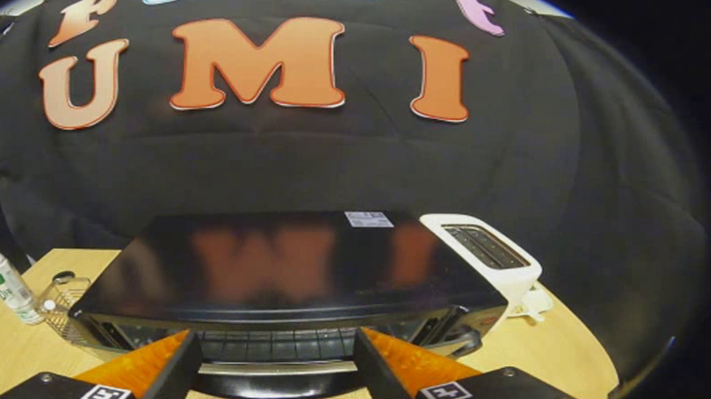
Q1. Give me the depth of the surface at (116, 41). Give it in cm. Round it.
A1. 41 centimeters.

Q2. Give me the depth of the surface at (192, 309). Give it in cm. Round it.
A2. 17 centimeters.

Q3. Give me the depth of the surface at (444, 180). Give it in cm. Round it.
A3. 73 centimeters.

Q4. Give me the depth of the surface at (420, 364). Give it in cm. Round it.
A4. 11 centimeters.

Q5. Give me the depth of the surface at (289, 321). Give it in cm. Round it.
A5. 18 centimeters.

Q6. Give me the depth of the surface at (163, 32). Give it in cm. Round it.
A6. 44 centimeters.

